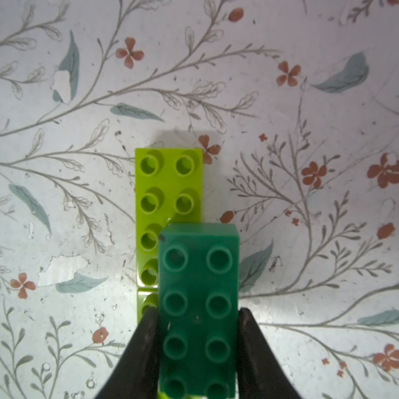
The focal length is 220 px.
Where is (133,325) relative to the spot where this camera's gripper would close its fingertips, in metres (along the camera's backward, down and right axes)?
(-0.038, 0.021, -0.039)

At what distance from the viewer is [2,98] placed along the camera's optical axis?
125 millimetres

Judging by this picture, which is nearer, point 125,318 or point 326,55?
point 326,55

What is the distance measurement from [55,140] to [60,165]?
0.52 inches

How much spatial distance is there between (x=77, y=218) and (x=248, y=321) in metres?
0.10

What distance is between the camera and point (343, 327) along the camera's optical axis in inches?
4.96

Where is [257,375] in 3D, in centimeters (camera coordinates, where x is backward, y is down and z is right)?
(-6.4, 4.6, 1.7)

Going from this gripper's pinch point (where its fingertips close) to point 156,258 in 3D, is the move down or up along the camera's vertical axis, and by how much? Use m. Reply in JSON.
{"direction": "up", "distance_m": 0.021}

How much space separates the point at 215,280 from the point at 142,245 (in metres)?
0.04

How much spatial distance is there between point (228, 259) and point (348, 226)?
0.251 feet

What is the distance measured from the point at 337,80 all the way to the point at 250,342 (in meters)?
0.12

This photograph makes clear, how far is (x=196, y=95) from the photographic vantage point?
0.389ft

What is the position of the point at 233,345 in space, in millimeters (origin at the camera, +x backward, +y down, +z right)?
(-86, 52, 13)

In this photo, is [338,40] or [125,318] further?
[125,318]

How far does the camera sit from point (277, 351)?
130 millimetres

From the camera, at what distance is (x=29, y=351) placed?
140mm

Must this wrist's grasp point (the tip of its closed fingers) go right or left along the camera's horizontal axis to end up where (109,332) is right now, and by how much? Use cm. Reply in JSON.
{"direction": "left", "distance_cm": 5.4}

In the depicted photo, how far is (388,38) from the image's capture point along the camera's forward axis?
110mm

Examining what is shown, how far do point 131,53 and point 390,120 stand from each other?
0.14 meters

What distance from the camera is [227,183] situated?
12.2cm

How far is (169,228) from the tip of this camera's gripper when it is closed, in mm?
39

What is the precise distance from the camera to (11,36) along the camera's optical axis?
0.398 ft

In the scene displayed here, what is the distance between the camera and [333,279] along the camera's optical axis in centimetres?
12.4

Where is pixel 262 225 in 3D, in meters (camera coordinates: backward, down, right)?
(-0.123, 0.013, 0.035)
